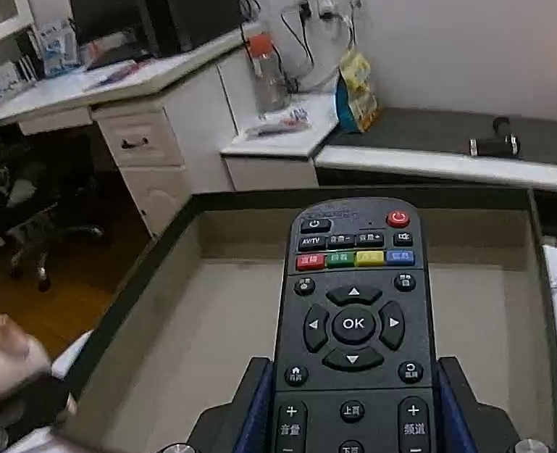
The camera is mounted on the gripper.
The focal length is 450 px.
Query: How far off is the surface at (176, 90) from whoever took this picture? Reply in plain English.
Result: The distance from the camera to the surface at (176, 90) is 1130 millimetres.
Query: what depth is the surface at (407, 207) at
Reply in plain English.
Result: The scene depth at the surface at (407, 207) is 140 millimetres.
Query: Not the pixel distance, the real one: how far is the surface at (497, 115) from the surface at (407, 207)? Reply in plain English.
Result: Straight-line distance, the surface at (497, 115) to the surface at (407, 207): 1230 millimetres.
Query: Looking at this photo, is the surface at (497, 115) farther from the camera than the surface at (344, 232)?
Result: yes
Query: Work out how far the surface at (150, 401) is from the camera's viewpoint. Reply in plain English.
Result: From the viewpoint of this photo, the surface at (150, 401) is 280 millimetres away.
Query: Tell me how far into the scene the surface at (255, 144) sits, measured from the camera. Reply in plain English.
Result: Along the camera's viewing axis, the surface at (255, 144) is 1271 millimetres out.
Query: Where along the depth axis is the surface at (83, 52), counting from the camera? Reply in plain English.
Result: Seen from the camera, the surface at (83, 52) lies at a depth of 1853 millimetres.
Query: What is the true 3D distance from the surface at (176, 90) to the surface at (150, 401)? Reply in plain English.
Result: The straight-line distance between the surface at (176, 90) and the surface at (150, 401) is 992 millimetres.
